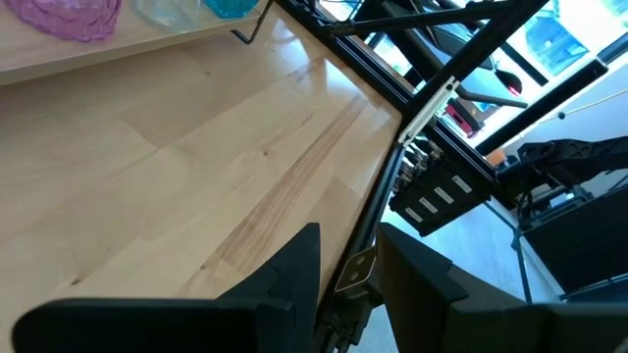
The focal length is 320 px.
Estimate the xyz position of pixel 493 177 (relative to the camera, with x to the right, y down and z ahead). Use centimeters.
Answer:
(35.2, -0.4, 63.1)

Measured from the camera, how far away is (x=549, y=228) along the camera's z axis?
2.584 metres

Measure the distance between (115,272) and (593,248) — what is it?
3219mm

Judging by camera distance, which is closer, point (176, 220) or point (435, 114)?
point (176, 220)

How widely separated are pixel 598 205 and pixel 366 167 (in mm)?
2818

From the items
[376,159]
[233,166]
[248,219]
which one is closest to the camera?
[248,219]

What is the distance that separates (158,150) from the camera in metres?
0.271

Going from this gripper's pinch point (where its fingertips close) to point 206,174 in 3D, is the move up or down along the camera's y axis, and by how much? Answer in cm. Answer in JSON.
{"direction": "up", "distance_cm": 2.4}

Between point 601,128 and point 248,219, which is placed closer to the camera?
point 248,219

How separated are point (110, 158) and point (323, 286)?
8.05 inches

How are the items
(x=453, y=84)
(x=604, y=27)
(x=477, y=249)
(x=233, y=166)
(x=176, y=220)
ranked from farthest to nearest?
(x=604, y=27) > (x=477, y=249) > (x=453, y=84) > (x=233, y=166) > (x=176, y=220)

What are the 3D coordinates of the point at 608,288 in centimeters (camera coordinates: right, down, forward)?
(220.3, 82.2, 237.5)

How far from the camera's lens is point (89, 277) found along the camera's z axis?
0.192 metres

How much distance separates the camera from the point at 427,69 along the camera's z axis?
772 mm

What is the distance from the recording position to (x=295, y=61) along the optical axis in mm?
505

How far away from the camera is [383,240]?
3.68 inches

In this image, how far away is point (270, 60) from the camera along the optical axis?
0.464 m

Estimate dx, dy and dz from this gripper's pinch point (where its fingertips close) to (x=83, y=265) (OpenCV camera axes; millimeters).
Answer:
(-154, 34, 84)

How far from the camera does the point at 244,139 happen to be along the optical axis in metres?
0.338

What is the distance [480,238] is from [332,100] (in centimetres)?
217.6

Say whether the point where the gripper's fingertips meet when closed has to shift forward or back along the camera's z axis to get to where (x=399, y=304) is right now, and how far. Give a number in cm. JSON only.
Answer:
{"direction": "back", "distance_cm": 2.7}

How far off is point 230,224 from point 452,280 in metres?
0.227

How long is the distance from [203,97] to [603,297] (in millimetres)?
3182

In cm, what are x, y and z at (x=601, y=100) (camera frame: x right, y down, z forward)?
(205.8, -57.4, 227.0)

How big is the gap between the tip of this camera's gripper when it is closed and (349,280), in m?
0.169

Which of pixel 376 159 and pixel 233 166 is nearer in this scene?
pixel 233 166

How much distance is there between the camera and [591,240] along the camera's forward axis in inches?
95.79
